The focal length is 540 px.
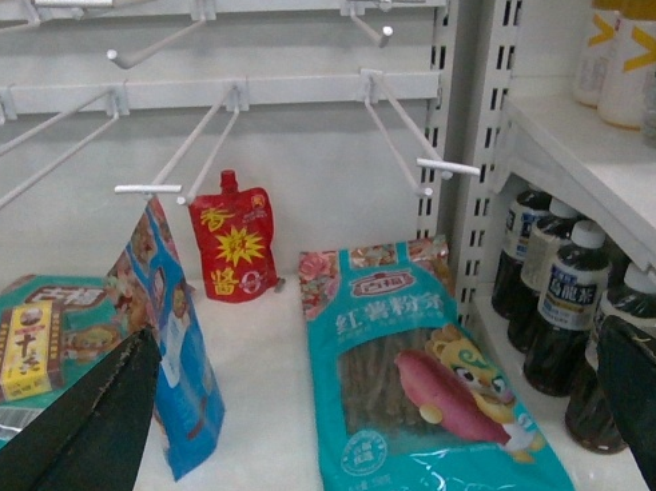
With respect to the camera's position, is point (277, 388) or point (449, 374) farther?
point (277, 388)

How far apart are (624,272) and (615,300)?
1.37 inches

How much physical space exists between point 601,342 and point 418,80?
54.6 cm

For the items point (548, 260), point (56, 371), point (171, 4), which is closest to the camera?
point (56, 371)

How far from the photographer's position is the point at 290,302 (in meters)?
0.697

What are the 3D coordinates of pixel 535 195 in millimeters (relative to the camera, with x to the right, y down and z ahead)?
(258, -63, 668)

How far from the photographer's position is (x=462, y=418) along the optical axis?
477mm

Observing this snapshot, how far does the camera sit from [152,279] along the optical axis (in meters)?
0.426

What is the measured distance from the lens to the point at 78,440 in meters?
0.072

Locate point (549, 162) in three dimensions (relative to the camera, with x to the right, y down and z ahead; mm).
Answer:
(217, -82, 523)

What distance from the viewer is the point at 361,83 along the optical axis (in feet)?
1.953

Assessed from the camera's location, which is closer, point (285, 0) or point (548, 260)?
point (285, 0)

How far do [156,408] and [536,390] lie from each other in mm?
439

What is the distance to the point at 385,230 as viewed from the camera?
0.736 meters

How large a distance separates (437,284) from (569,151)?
9.07 inches

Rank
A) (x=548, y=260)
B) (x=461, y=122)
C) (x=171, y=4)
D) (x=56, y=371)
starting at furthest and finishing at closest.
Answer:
(x=461, y=122) > (x=548, y=260) > (x=171, y=4) > (x=56, y=371)

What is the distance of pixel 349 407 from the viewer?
1.682 feet

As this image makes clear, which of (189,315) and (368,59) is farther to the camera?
(368,59)

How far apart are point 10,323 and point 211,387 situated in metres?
0.216

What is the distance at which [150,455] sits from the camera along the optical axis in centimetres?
49.6

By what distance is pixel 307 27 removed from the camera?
58.1 centimetres

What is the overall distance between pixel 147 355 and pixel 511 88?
0.636 meters

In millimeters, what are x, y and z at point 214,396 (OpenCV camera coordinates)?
(-110, 147, 522)
